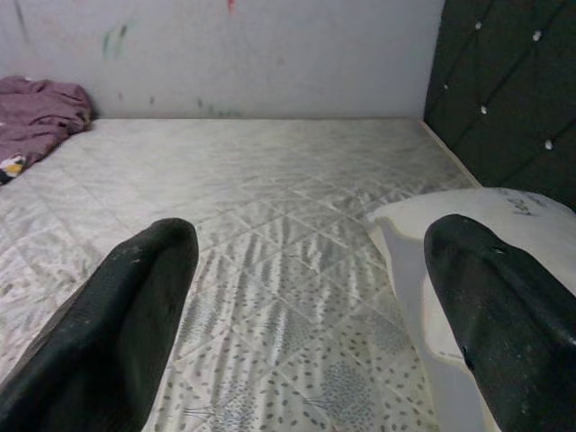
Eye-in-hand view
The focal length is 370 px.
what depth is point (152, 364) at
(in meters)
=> Roughly 0.075 meters from the viewpoint.
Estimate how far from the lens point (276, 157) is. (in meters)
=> 1.066 meters.
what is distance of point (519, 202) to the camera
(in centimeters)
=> Depth: 54.7 centimeters.
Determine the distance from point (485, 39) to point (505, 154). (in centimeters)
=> That's roughly 31.0 centimeters.
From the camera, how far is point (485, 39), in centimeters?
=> Somewhere near 89.5 centimeters.
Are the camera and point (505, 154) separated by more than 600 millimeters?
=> yes
